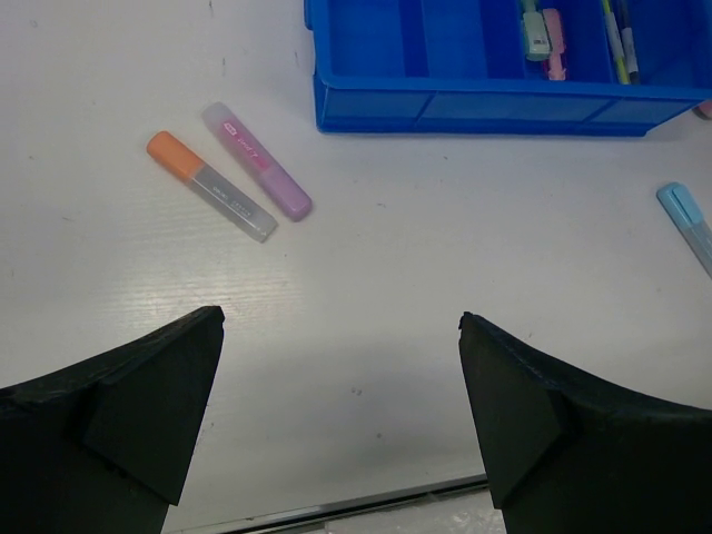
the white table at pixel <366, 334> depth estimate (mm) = 367
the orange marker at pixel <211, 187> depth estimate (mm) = 348
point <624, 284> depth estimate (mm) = 415
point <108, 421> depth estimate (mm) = 83
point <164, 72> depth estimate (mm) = 368
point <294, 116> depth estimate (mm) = 382
